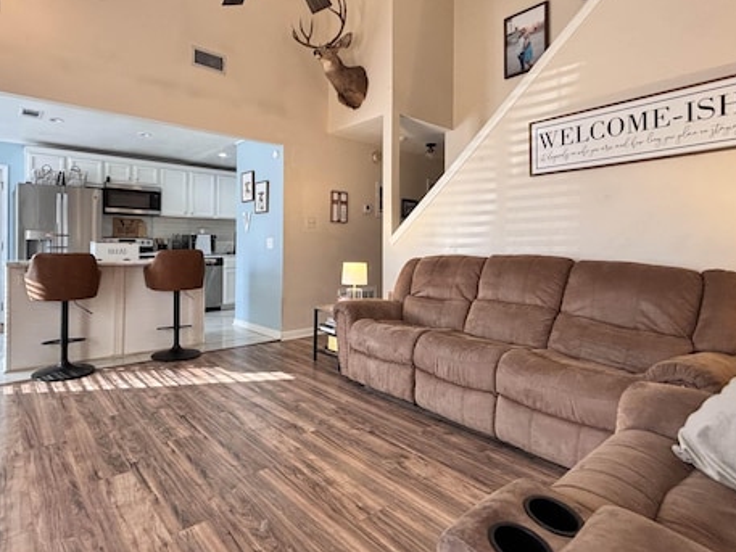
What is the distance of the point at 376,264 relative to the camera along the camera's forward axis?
581cm

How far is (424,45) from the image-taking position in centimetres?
463

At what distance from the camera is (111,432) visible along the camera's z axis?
238 cm

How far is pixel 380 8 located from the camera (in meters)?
4.37

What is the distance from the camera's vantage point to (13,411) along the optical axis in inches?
101

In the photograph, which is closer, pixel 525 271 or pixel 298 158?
pixel 525 271

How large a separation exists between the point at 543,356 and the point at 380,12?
3.83m

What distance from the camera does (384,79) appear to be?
437 cm

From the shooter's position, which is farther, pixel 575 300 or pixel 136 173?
pixel 136 173

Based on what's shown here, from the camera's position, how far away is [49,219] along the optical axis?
514cm

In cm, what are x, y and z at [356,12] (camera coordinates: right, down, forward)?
(-14, -297, 461)

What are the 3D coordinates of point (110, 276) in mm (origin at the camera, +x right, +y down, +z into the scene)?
(-2412, -6, 3760)

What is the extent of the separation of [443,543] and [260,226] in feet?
14.8

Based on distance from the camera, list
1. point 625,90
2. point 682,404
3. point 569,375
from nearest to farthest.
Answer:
1. point 682,404
2. point 569,375
3. point 625,90

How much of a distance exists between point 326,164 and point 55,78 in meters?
2.81

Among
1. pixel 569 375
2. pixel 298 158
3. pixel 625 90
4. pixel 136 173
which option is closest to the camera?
pixel 569 375

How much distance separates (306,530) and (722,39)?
3135mm

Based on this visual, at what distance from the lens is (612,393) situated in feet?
6.75

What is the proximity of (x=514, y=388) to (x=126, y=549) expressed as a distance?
186cm

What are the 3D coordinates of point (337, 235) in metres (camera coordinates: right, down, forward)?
(-0.41, -0.51, 5.25)

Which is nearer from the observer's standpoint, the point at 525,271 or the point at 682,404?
the point at 682,404

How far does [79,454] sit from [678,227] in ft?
11.4

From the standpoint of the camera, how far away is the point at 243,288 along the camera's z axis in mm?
5347
